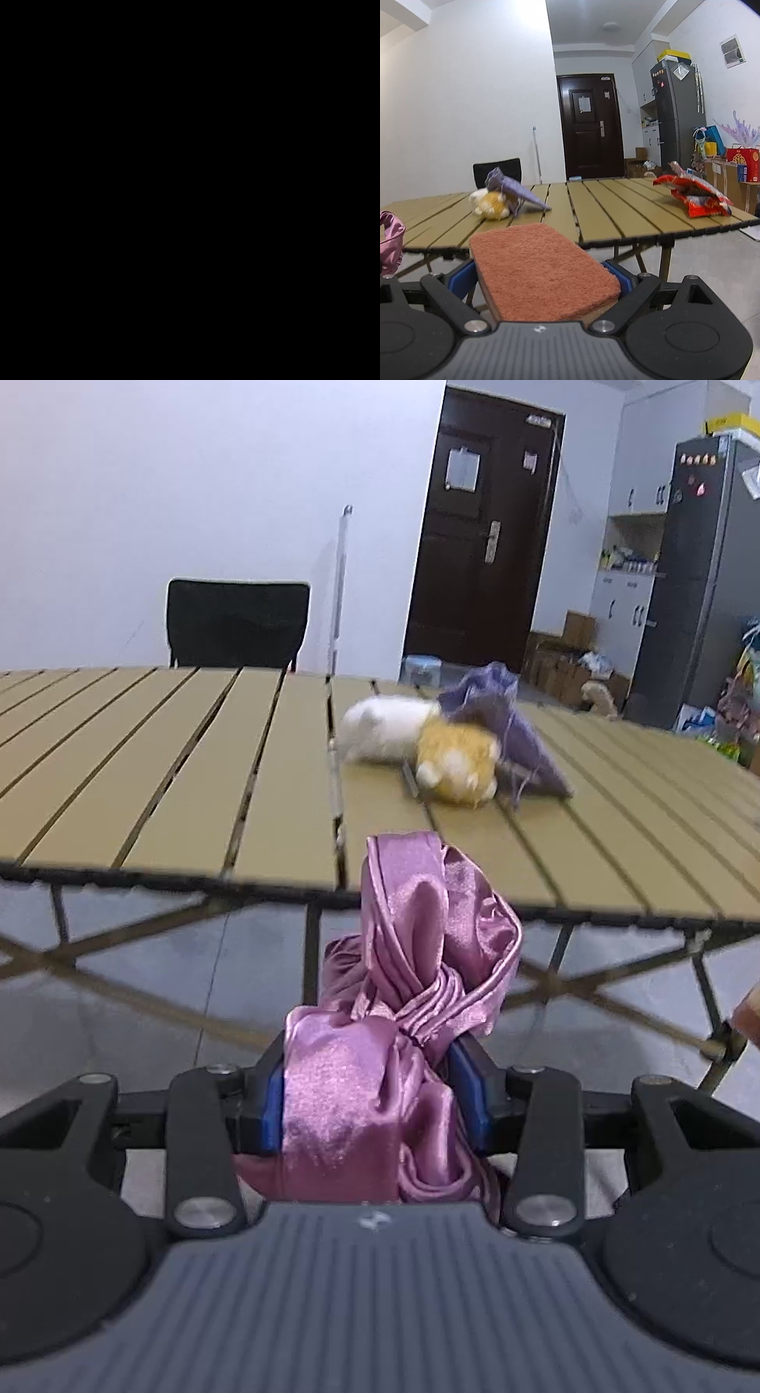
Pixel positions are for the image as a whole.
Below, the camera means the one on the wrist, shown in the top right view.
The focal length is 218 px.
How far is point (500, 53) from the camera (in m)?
1.668
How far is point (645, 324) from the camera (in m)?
0.052
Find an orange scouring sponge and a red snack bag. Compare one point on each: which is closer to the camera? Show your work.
Orange scouring sponge: at (540, 268), depth ≈ 11.0 cm
Red snack bag: at (691, 198), depth ≈ 31.4 cm
Comparison: 11.0 < 31.4
Closer: orange scouring sponge
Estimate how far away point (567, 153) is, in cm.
406.8
